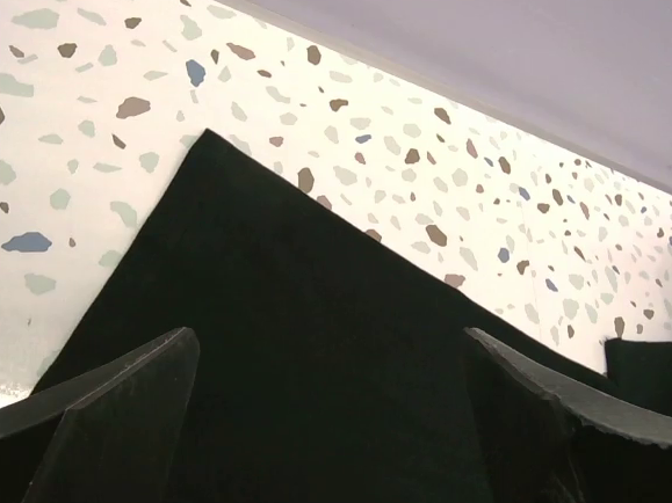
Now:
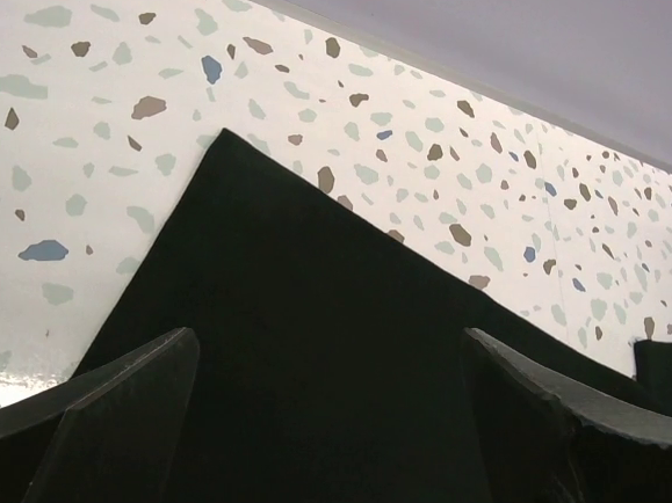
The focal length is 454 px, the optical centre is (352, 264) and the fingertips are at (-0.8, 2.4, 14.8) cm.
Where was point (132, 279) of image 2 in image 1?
[114, 272]
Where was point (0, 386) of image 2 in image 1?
out of view
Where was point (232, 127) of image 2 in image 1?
[215, 128]
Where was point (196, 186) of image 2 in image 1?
[179, 183]
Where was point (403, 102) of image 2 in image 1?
[381, 108]
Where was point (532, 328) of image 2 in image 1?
[507, 326]
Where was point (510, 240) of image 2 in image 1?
[484, 241]
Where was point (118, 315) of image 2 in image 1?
[100, 307]
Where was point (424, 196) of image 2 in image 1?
[401, 198]
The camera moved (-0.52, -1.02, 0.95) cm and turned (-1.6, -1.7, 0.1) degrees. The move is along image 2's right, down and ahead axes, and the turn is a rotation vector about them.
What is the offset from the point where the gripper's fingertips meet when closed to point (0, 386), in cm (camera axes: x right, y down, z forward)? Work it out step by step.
Same point in image 1: out of view, so can't triangulate
Depth by eye: about 19.4 cm
Right of the camera: about -15.3 cm
Down from the camera: about 5.3 cm
Offset = (right, down, depth) - fingertips = (-15.3, 5.3, 19.4) - (-0.8, 2.4, 14.8) = (-14.5, 2.9, 4.6) cm
Between the fingers? no
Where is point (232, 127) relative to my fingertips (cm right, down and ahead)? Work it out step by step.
Same point in image 1: (215, 128)
Lens distortion: small
Corrected for the turn = (215, 128) rotated by (1.6, 1.7, -0.1) degrees = (228, 116)
Disparity in y = 116 - 127 = -11 px
Pixels from centre = 116 - 264 = -148 px
Depth = (focal length * move down - pixels from centre * move ahead) / disparity = (454 * (-1.02) - (-148) * 0.95) / (-11) = (-463.08 - (-140.6)) / (-11) = -322.48 / (-11) = 29.3 cm
Right of the camera = (x - centre x) * depth / focal length = (232 - 352) * 29.3 / 454 = -7.7 cm
Down from the camera = (y - centre y) * depth / focal length = (127 - 264) * 29.3 / 454 = -8.8 cm
Offset = (right, down, depth) - fingertips = (-7.7, -8.8, 29.3) - (-0.8, 2.4, 14.8) = (-6.9, -11.2, 14.5) cm
Between the fingers? no
